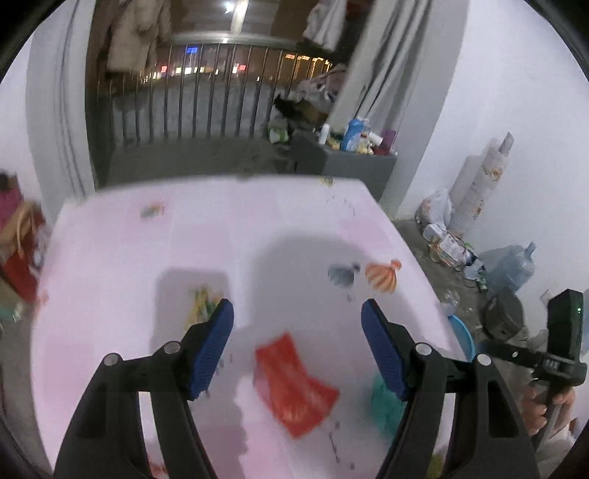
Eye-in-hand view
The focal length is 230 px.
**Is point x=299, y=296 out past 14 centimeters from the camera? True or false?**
true

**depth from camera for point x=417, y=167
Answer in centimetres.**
~121.0 centimeters

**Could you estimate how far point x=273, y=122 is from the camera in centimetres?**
~211.2 centimeters

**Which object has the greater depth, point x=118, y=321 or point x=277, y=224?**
point x=277, y=224

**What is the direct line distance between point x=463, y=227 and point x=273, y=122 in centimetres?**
~203.4 centimeters

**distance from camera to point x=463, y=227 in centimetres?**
~133.7 centimeters

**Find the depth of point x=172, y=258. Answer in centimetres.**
~29.9 centimeters

